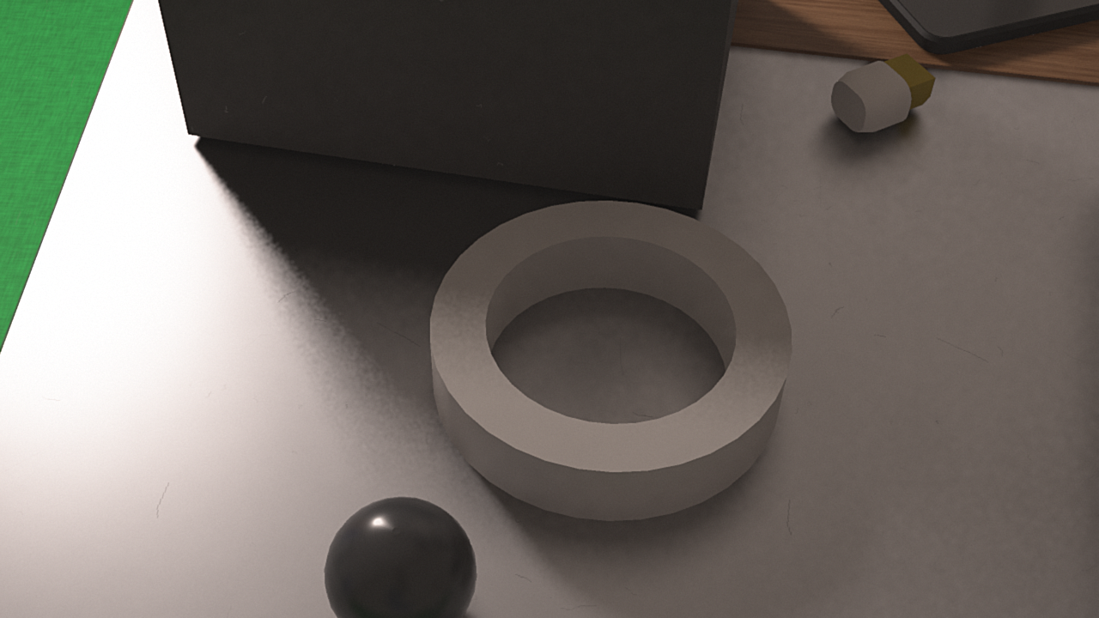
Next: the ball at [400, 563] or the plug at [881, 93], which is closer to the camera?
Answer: the ball
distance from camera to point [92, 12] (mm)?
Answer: about 1667mm
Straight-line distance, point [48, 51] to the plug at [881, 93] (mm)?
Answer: about 1334mm
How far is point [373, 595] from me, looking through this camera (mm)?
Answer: about 344mm
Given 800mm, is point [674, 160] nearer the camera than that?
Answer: yes
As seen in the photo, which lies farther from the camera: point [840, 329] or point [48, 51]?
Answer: point [48, 51]
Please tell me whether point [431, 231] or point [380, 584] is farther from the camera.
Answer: point [431, 231]
